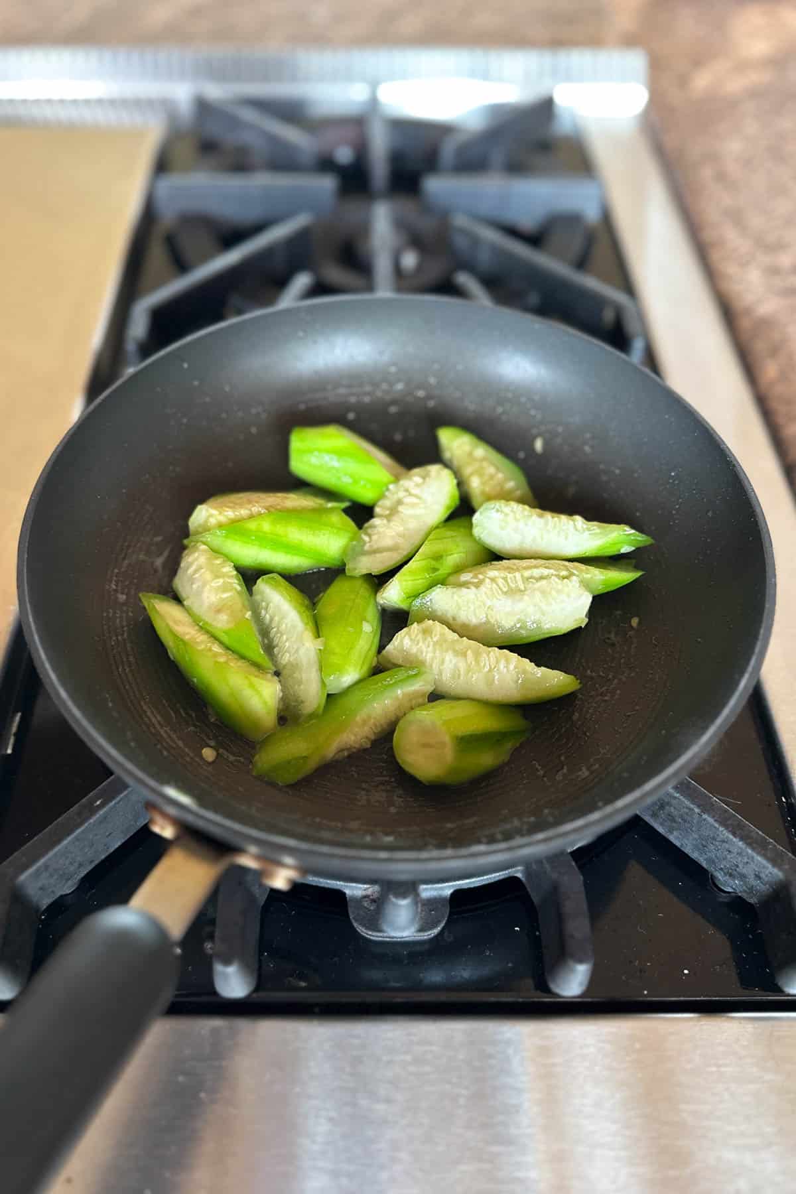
Could you tell me how long the cut vegetable in pan at <474, 668> is in the real world in millimeters? A rough figure will do. Just the number. 78
What distance is the pan rim at <393, 855> from the camera at in millimeters? A rough figure will do. Just the number. 496
Check the length of the gas burner at <404, 251>. Give it in millimeters. A rough figure will do. Just the number. 78
Looking at the picture, what's the actual width of the cut vegetable in pan at <474, 668> in millimeters? A rough figure will do. Just the number. 23
Give the depth of the cast iron stove grate at <375, 219> relative to the camera. Give it in millimeters. A rough figure will do. Just the number. 847
will need to grip the pan rim at <393, 855>, how wide is it
Give it in millimeters. A rough figure will do. Just the number. 241
